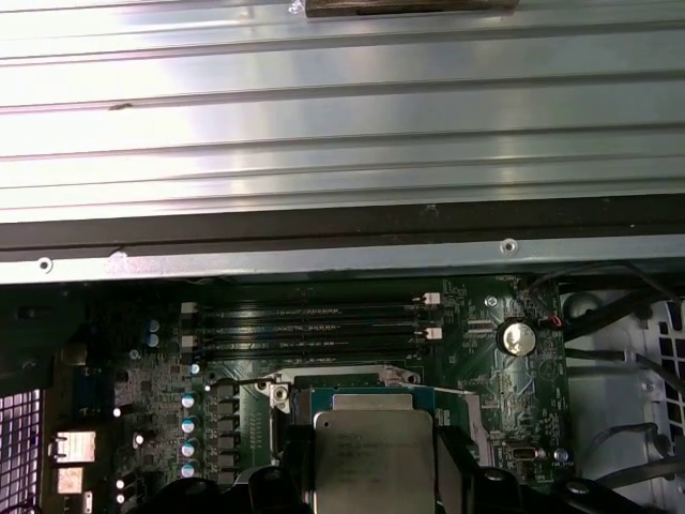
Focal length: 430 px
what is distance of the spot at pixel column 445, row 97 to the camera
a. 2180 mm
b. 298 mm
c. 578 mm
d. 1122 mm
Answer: b
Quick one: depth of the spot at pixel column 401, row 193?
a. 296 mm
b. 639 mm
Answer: a
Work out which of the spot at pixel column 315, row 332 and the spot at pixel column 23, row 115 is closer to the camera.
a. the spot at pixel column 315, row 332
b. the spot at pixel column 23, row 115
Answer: a
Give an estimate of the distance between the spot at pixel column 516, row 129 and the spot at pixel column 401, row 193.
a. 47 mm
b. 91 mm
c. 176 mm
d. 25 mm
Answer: b
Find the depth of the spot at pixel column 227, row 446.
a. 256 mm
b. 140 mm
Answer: a
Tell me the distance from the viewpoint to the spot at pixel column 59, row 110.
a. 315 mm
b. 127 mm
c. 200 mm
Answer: a
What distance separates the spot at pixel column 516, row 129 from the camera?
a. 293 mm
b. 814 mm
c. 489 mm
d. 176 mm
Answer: a
